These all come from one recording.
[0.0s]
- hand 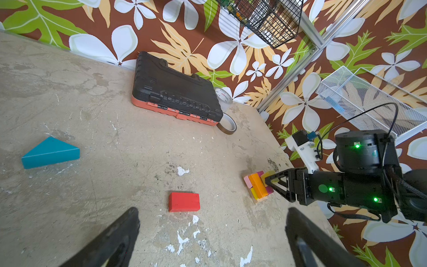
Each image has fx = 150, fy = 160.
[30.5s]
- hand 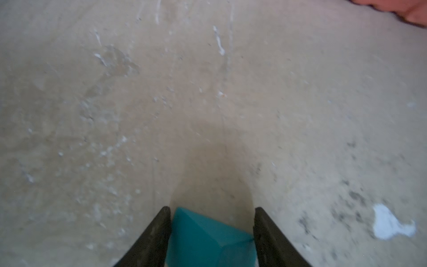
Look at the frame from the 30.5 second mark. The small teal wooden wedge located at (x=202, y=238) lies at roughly 7.9 cm from the camera.
